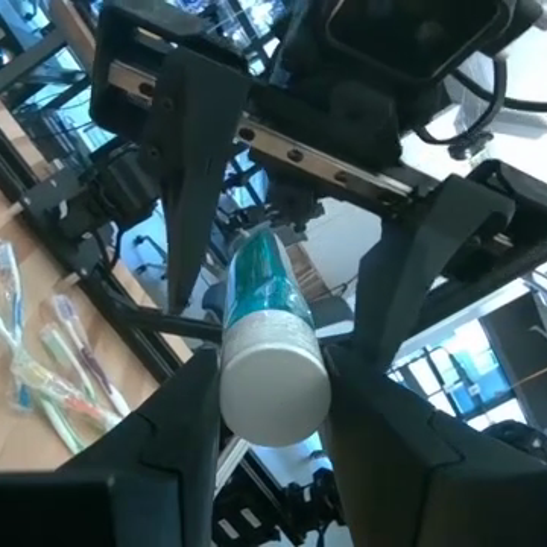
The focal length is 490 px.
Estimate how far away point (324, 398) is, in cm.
9.2
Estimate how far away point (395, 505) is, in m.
0.067
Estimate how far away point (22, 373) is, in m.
0.409
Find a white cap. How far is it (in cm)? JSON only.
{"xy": [274, 371], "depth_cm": 9.4}
